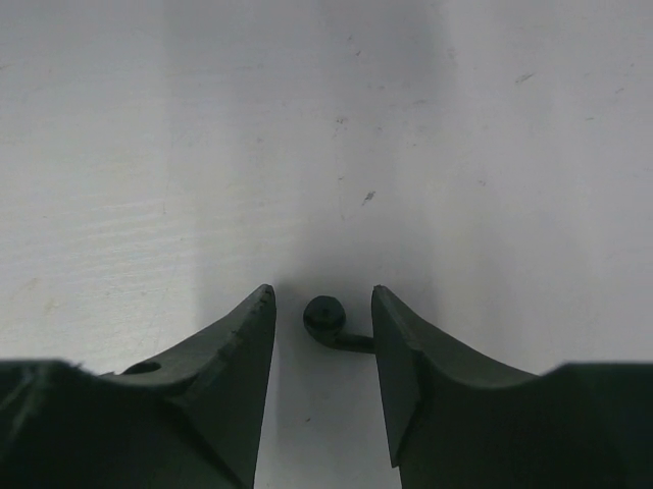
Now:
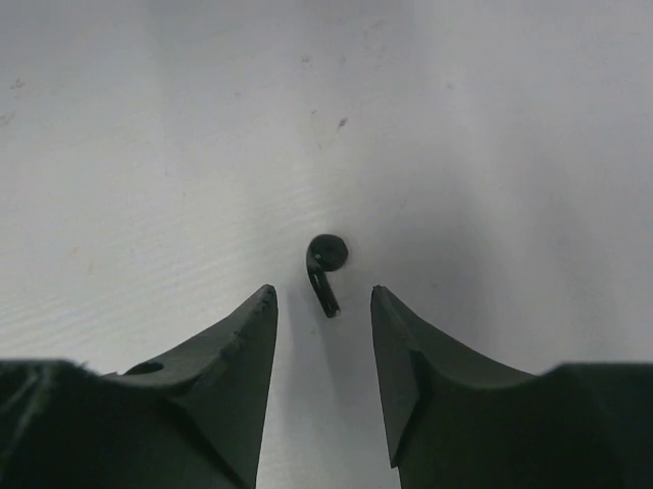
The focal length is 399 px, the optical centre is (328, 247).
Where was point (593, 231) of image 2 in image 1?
[595, 354]
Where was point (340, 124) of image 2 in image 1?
[367, 197]
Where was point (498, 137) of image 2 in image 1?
[520, 243]
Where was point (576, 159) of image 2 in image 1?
[589, 279]
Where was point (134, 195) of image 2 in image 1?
[120, 228]
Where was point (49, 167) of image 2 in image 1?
[17, 175]
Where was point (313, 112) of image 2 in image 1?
[341, 178]
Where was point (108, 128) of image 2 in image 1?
[101, 145]
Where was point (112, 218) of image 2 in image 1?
[89, 251]
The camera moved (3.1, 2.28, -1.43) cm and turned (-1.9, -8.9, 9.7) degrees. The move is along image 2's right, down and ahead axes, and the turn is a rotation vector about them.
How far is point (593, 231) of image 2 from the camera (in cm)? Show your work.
In image 1: (595, 354)
Lens distortion: small
Without the rotation = (595, 354) rotated by (1.9, 8.9, -9.7) degrees = (709, 295)
Shift in x = 709 - 593 = 116 px
Pixels from centre = 709 - 328 = 381 px
Depth = (focal length * move right - pixels from centre * move ahead) / shift = (399 * 3.1 - 381 * (-1.43)) / 116 = (1236.9 - (-544.83)) / 116 = 1781.73 / 116 = 15.4 cm
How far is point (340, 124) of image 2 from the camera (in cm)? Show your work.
In image 1: (367, 197)
Lens distortion: small
Without the rotation = (367, 197) rotated by (1.9, 8.9, -9.7) degrees = (421, 171)
Shift in x = 421 - 340 = 81 px
Pixels from centre = 421 - 328 = 93 px
Depth = (focal length * move right - pixels from centre * move ahead) / shift = (399 * 3.1 - 93 * (-1.43)) / 81 = (1236.9 - (-132.99)) / 81 = 1369.89 / 81 = 16.9 cm
